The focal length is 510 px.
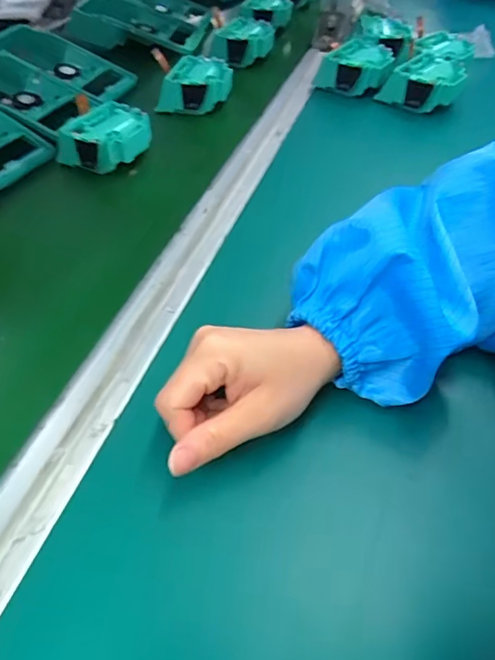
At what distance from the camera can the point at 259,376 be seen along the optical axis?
26.1cm

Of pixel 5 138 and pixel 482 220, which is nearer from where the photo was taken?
pixel 482 220

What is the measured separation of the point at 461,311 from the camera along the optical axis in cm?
29.4

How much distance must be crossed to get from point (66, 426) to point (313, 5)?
0.82 metres

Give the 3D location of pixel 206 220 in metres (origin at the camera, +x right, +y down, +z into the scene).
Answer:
(-0.035, -0.096, 0.432)

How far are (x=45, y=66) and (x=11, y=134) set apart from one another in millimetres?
179

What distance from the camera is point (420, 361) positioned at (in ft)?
0.97

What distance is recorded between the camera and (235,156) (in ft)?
1.62

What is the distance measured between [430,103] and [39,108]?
43.4 centimetres

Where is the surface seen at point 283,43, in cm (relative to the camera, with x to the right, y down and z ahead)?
(5.5, -43.8, 74.2)

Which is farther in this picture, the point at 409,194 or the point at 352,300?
the point at 409,194

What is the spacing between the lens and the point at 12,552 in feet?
0.85

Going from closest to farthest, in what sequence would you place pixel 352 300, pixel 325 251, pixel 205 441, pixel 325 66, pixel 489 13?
pixel 205 441
pixel 352 300
pixel 325 251
pixel 325 66
pixel 489 13

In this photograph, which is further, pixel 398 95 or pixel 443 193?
pixel 398 95

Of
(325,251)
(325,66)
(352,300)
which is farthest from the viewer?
(325,66)

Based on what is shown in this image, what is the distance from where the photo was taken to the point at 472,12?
0.79m

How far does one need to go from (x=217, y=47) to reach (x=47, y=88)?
0.755 feet

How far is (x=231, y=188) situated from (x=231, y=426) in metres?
0.27

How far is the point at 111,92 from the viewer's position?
1.965ft

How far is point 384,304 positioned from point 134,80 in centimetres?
49.7

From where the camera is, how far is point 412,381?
30.0cm

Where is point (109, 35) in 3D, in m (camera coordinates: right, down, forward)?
(-0.195, -0.416, 0.682)

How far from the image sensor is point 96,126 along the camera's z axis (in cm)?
47.4
